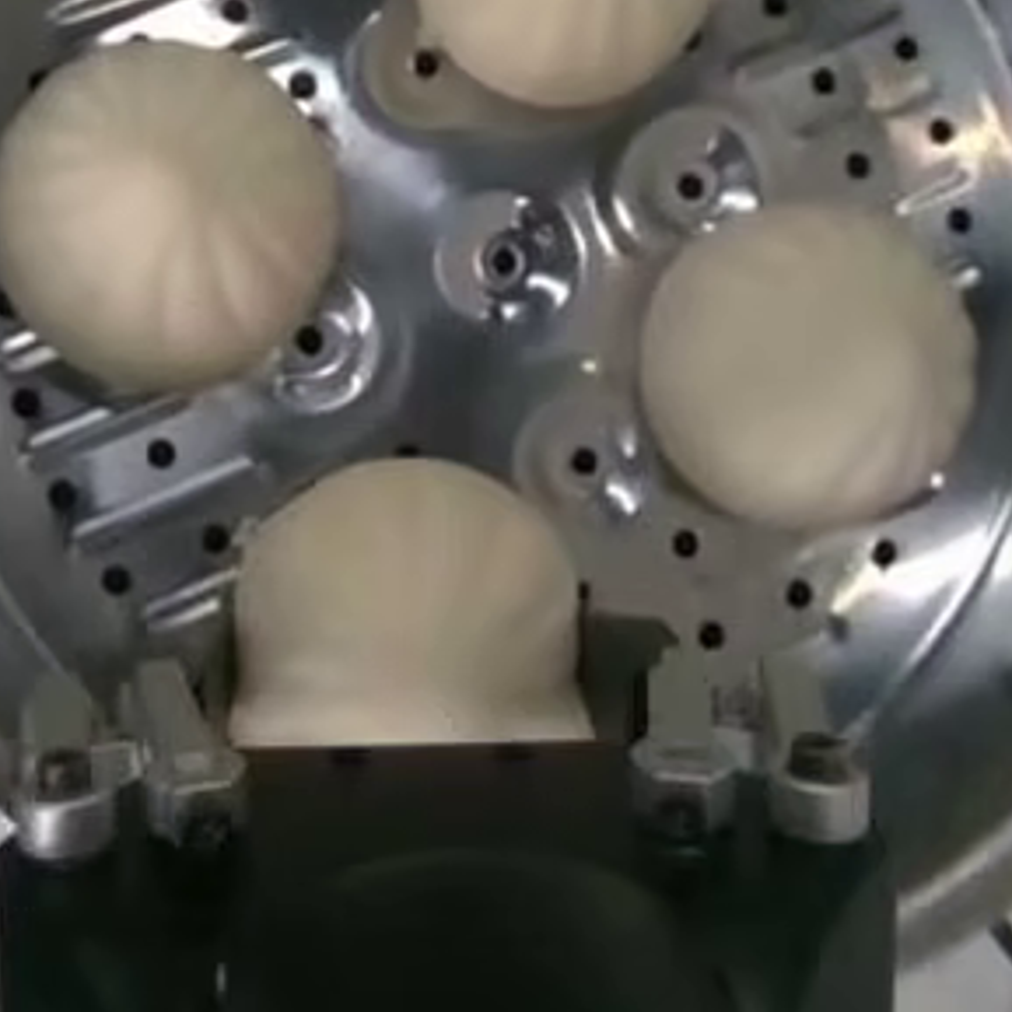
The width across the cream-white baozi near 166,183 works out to 7 cm.
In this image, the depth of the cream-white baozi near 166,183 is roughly 22 cm.
